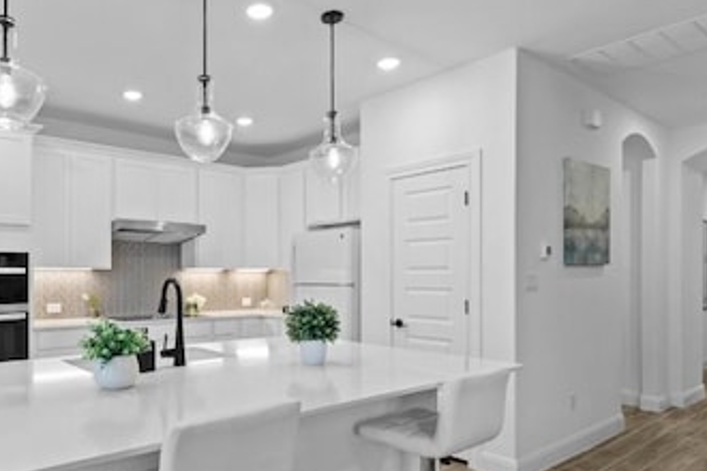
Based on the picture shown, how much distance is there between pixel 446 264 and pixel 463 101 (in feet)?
3.67

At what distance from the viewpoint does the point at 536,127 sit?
13.6ft

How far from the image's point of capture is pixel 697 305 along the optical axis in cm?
647

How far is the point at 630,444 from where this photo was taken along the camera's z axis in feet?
15.7

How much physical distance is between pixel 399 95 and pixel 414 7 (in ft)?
4.43

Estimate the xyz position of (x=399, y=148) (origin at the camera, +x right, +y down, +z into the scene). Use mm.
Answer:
(292, -645, 4584)

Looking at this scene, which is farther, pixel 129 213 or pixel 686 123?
pixel 686 123

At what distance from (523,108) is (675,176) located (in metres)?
2.93

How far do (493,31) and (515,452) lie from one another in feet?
8.47

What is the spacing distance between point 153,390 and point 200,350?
99cm

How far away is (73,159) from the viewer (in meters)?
4.52

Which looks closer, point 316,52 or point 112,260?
point 316,52

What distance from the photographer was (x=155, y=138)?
18.5ft

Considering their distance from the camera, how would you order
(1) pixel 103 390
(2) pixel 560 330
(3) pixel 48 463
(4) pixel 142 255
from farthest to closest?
(4) pixel 142 255, (2) pixel 560 330, (1) pixel 103 390, (3) pixel 48 463

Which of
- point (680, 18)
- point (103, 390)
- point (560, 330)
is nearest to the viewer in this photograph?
point (103, 390)

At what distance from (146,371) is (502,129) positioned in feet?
9.12

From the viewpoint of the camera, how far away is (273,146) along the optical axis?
6.41 meters

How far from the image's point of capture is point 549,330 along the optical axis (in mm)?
4226

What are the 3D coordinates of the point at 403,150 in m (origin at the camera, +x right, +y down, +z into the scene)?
(0.32, -0.62, 4.55)

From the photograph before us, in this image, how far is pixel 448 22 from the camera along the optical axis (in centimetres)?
351

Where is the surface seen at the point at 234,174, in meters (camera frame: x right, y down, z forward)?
(-1.29, -0.63, 5.91)

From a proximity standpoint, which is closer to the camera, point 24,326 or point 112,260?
point 24,326

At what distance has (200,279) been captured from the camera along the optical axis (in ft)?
19.2
